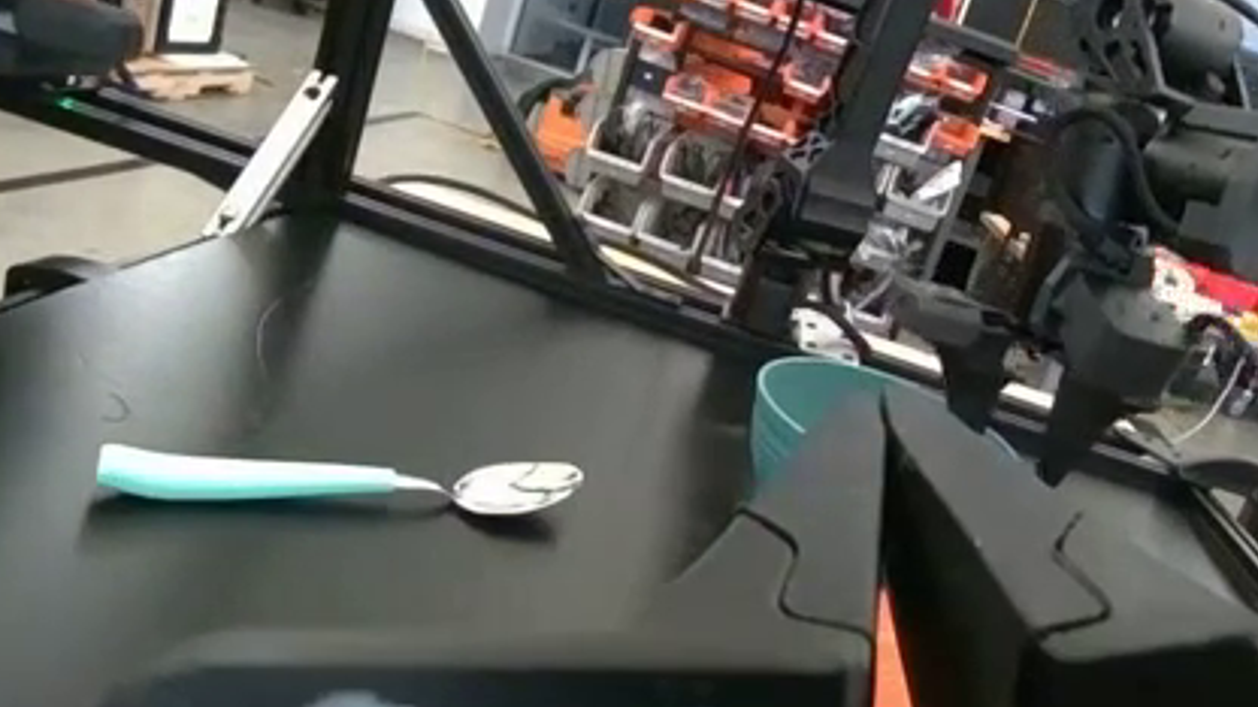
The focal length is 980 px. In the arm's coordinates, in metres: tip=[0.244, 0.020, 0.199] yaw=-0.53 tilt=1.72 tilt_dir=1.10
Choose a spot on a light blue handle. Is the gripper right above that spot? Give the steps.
Light blue handle: at (173, 478)
Where the gripper would land: below the image
Error right in the image ~ -0.197 m
Error up in the image ~ 0.247 m
Image right, in the arm's axes = (cos(yaw), sin(yaw)) = (cos(-0.53), sin(-0.53)) = (0.863, -0.506)
Image up, in the arm's axes = (-sin(yaw), cos(yaw)) = (0.506, 0.863)
Move = error right * image right + error up * image up = -0.197 * (0.863, -0.506) + 0.247 * (0.506, 0.863) = (-0.045, 0.313) m
New position = tip + move = (0.244, 0.020) + (-0.045, 0.313) = (0.199, 0.333) m
Distance to move = sqrt((-0.045)**2 + 0.313**2) = 0.316 m
Lined up (within 0.02 m)? 0.316 >= 0.02, so no
